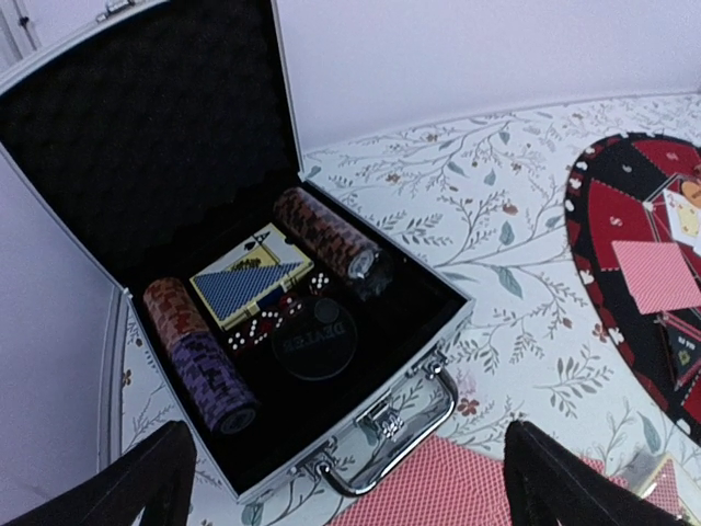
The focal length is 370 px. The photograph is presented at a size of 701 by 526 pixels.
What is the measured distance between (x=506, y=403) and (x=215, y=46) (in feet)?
1.034

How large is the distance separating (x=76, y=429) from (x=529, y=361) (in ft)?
1.264

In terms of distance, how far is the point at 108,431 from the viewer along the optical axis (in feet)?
0.803

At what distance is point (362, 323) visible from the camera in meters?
0.273

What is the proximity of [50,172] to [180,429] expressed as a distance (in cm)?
20.6

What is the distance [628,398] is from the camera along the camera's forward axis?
209 mm

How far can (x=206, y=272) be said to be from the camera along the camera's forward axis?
1.002 feet

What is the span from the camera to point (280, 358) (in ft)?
0.824

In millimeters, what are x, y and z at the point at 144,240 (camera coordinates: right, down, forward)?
(-172, -15, 284)

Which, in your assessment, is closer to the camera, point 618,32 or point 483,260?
point 483,260

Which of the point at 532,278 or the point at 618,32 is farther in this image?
the point at 618,32

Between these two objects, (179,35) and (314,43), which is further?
(314,43)

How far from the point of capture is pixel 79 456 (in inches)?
9.37

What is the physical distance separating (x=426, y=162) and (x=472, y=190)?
2.64 inches

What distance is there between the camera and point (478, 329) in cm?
26.8

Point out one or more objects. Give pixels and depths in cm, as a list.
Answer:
- black dealer disc [314, 341]: 25.8 cm
- blue deck [250, 283]: 29.1 cm
- black silver-edged case [449, 318]: 24.2 cm

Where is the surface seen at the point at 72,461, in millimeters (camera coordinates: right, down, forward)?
(-237, 176, 228)

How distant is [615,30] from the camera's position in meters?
0.404
